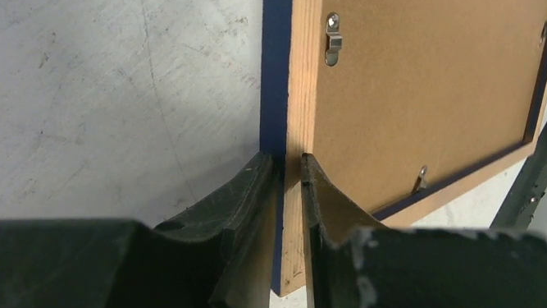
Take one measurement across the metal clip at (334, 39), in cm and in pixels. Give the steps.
Real span ~ 2.3 cm
Endpoints: (334, 12), (334, 65)
Span in the image = 65 - 12 = 53 px
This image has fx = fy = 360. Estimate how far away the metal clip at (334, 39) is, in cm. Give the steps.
Depth = focal length * real span / span in the image = 360 * 2.3 / 53 = 15.6 cm
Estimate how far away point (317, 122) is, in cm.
16.5
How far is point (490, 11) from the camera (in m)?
0.256
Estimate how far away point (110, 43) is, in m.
0.109
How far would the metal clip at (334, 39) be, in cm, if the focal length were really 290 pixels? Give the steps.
Depth = focal length * real span / span in the image = 290 * 2.3 / 53 = 12.6 cm
